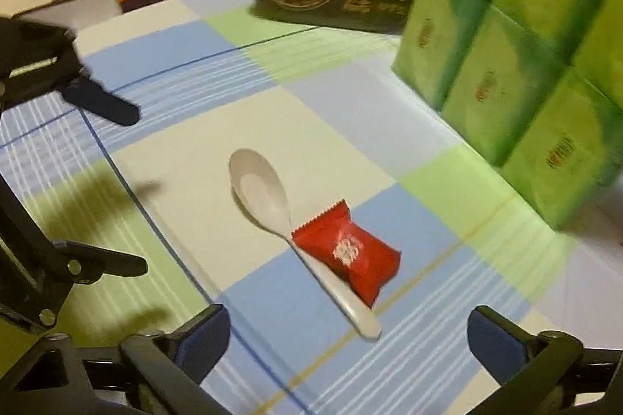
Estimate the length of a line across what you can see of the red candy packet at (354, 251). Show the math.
Physical size ≈ 6.0 cm
Endpoints: (315, 218), (388, 280)
Size in the image = √((388 - 315)² + (280 - 218)²) = 96 px
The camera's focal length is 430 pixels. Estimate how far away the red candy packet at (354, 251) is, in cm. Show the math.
Depth = focal length × physical size / size in the image = 430 × 6.0 / 96 = 26.9 cm
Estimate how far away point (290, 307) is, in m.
0.245
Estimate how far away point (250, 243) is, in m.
0.265
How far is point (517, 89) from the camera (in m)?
0.325
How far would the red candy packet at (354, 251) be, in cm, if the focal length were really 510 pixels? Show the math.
Depth = focal length × physical size / size in the image = 510 × 6.0 / 96 = 31.9 cm
